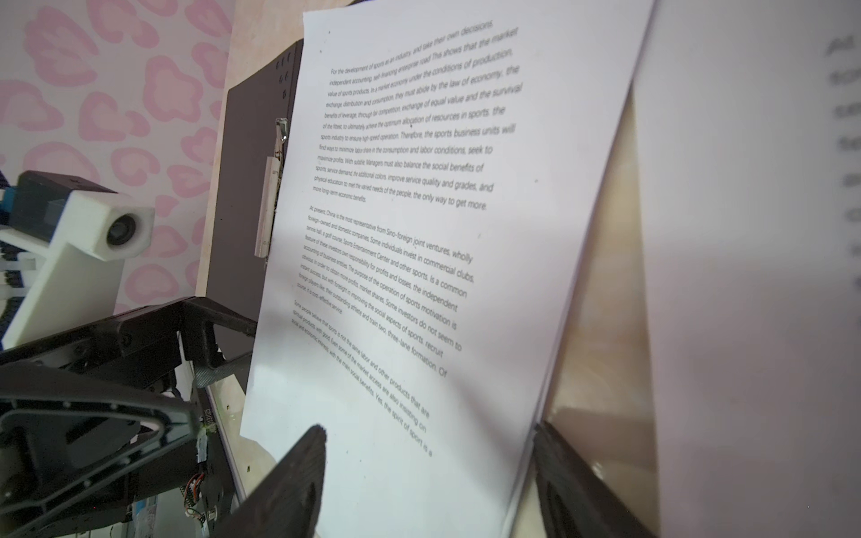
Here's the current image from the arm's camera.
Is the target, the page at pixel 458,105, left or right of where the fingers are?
right
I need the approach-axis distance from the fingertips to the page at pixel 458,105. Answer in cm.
8.0cm
